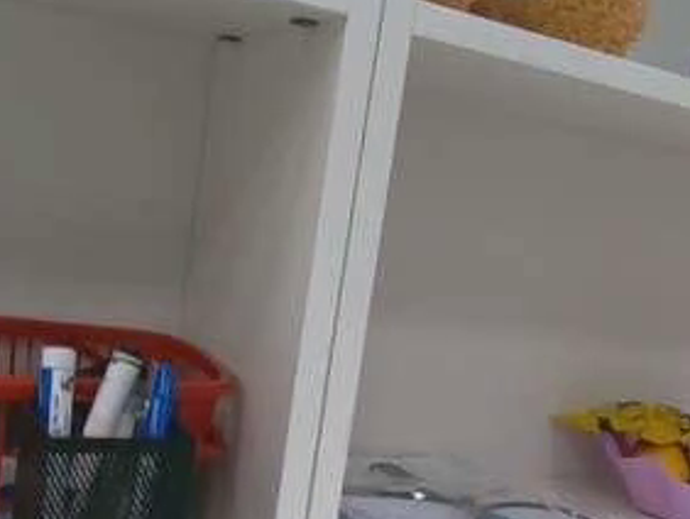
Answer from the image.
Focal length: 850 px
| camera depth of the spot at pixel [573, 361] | 0.873 m. |
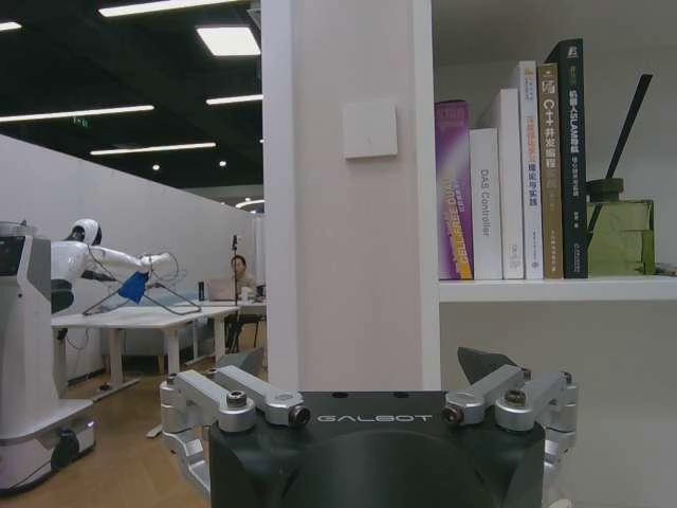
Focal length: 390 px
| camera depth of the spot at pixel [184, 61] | 5.422 m. |
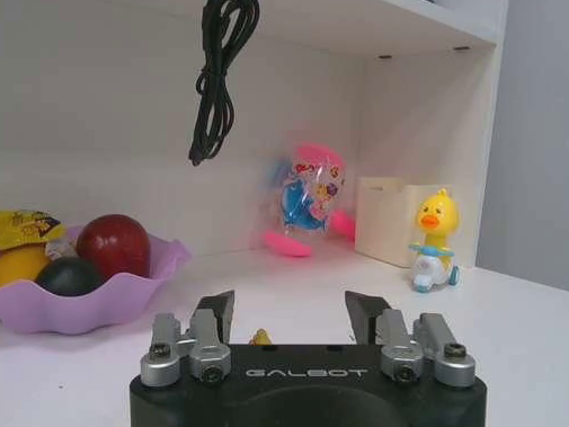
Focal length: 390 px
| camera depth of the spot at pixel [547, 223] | 0.771 m. |
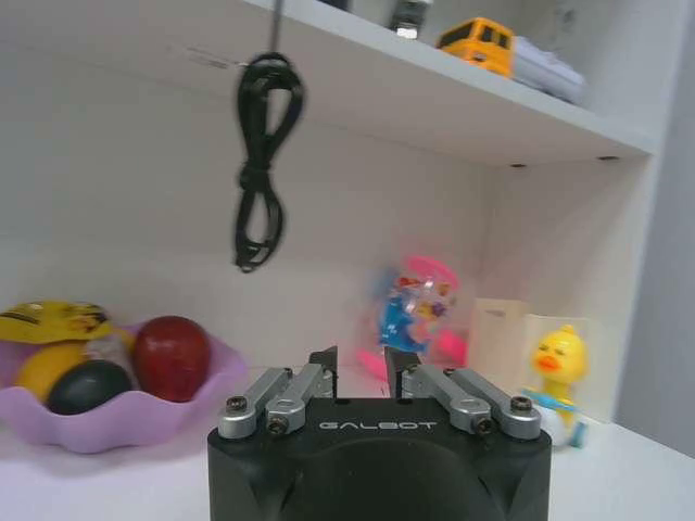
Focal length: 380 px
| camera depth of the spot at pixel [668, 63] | 0.469 m. |
